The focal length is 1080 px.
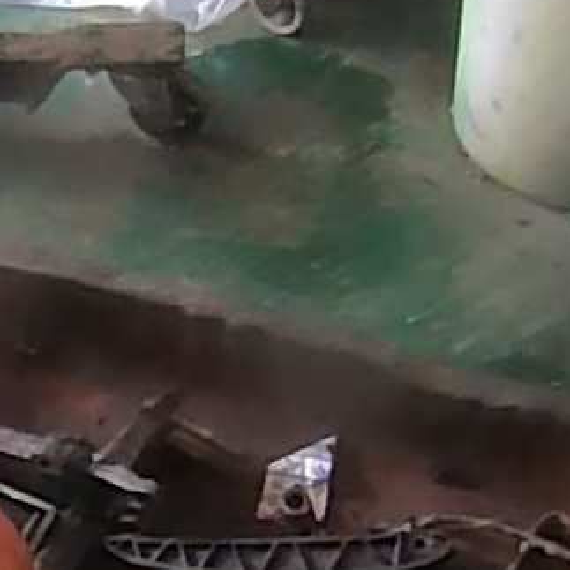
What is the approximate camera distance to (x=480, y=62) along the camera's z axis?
0.932 meters

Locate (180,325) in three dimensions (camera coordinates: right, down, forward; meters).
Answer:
(-0.075, 0.029, 0.779)

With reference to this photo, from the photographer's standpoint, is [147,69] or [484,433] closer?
[484,433]

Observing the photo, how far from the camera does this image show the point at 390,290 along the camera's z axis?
36.30 inches

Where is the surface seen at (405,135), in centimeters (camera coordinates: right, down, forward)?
(11.9, -14.8, 105.9)

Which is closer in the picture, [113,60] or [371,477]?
[371,477]

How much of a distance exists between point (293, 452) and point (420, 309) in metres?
0.190

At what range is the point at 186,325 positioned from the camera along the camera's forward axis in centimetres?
77.9

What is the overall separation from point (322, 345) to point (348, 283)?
0.165 m

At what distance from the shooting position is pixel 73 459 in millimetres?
706

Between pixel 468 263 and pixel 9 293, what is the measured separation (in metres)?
0.401

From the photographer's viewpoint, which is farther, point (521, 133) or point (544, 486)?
point (521, 133)

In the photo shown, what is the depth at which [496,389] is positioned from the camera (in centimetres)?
74.5

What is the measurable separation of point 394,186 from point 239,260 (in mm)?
180

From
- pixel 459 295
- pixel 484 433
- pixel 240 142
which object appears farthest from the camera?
pixel 240 142

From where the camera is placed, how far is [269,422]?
2.604 ft

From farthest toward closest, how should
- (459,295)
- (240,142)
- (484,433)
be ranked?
(240,142) > (459,295) > (484,433)

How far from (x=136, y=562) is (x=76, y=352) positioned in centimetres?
17.7

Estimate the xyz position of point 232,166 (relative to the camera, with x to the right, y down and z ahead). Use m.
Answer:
(-0.050, -0.113, 1.021)

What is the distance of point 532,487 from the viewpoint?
748 mm

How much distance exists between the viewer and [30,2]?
1186 millimetres

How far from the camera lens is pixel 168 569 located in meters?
0.707

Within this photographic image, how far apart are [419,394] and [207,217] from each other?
30.8 cm
